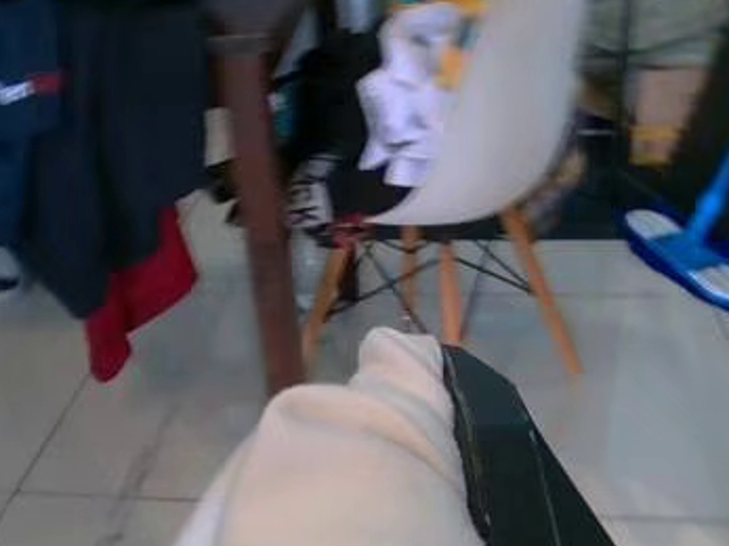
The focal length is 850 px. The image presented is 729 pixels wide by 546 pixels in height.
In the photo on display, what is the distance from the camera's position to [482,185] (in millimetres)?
971

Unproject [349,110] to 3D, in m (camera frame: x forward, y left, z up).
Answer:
(0.938, 0.016, 0.179)

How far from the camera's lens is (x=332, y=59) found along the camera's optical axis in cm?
94.6

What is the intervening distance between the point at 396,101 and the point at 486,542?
0.876 metres

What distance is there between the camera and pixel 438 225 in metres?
1.094

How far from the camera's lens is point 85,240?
2.545 feet

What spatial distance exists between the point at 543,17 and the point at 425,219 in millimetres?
252

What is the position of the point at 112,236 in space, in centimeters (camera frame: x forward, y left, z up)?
(79.8, 23.6, 3.5)

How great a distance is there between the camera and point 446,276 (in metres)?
1.103

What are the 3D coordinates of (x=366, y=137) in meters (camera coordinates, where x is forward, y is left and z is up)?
(0.934, -0.003, 0.149)

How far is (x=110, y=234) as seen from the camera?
796mm

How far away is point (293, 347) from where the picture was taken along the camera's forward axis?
0.966m

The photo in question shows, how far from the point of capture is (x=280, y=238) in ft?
2.924

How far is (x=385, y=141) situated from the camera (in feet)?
3.038

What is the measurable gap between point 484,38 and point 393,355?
811 mm
